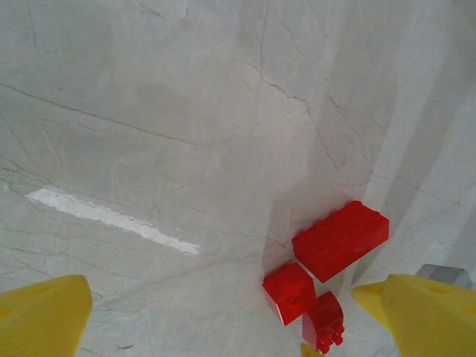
Rotating the picture 90 degrees counterclockwise, which would sit farther right, the red lego at (341, 238) or the small cube at (323, 323)? the small cube
If I put my fingers on the left side of the red lego at (341, 238), from the camera's view, are they between the red lego at (341, 238) and the white scuff at (65, 202)? yes
Is the red lego at (341, 238) in the direction the gripper goes when it moves right in the camera image? yes
If the camera were focused on the white scuff at (65, 202), would switching to the red lego at (341, 238) mean focusing farther away? yes
Which way does the white scuff at (65, 202) slide in the picture if it's pulled toward the small cube at (323, 323), left or right? right
